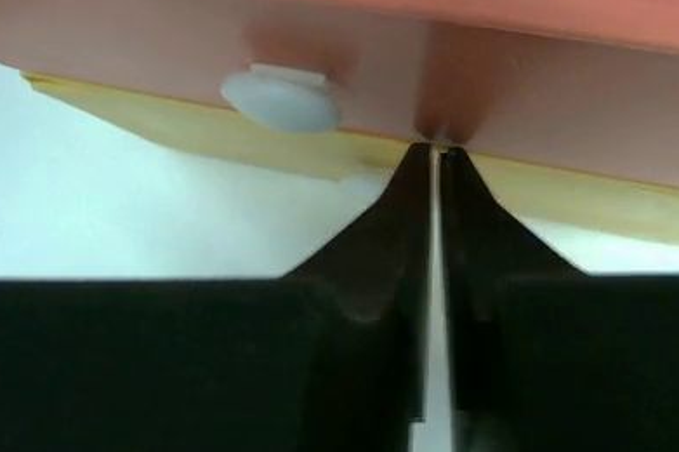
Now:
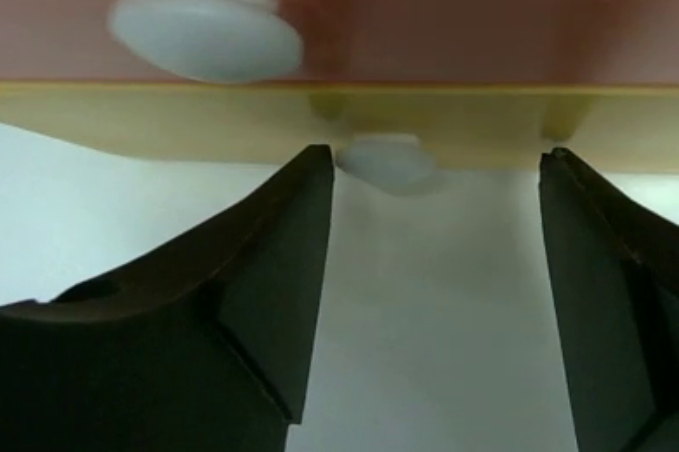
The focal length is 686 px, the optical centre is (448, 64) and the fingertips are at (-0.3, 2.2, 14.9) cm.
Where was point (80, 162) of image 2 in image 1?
[123, 144]
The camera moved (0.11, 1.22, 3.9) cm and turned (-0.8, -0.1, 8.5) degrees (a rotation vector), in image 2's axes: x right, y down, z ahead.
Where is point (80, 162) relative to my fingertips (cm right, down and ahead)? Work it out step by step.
Same point in image 1: (123, 144)
Lens distortion: small
With the camera's turn undone = (123, 144) rotated by (0.8, 0.1, -8.5) degrees = (140, 181)
Shift in x = 140 − 80 = 60 px
Pixels from centre = 140 − 448 = -308 px
Depth = (focal length × move right − pixels from centre × move ahead) / shift = (686 × 0.11 − (-308) × 3.9) / 60 = (75.46 − (-1201.2)) / 60 = 1276.66 / 60 = 21.3 cm
Right of the camera ≈ -11.6 cm
Down from the camera ≈ 3.1 cm
From the fingertips = (right, down, depth) − fingertips = (-11.6, 3.1, 21.3) − (-0.3, 2.2, 14.9) = (-11.3, 0.9, 6.4) cm
Between the fingers? no
